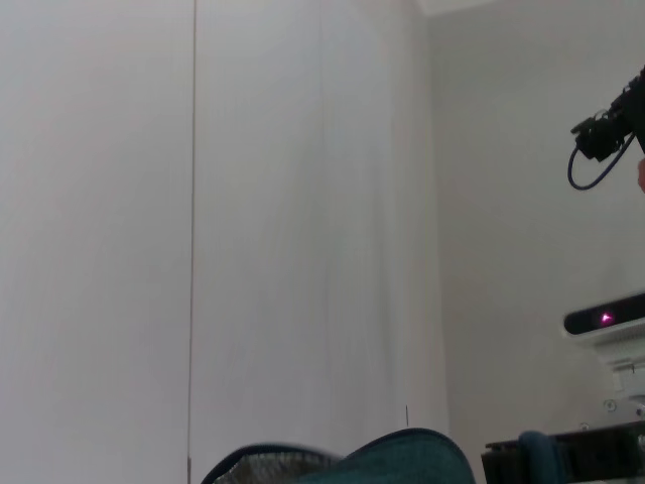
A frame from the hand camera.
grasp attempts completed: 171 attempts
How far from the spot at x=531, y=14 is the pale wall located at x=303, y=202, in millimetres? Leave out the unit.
1089
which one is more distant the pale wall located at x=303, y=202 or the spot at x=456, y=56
spot at x=456, y=56
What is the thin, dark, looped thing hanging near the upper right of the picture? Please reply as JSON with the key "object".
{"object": "cable"}
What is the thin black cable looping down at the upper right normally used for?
carrying power or signals
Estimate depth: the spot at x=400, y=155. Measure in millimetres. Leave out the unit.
1379
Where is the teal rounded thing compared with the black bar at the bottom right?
The teal rounded thing is to the left of the black bar.
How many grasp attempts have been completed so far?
So far, 171 grasp attempts have been completed.
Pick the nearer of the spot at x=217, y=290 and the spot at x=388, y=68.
spot at x=217, y=290
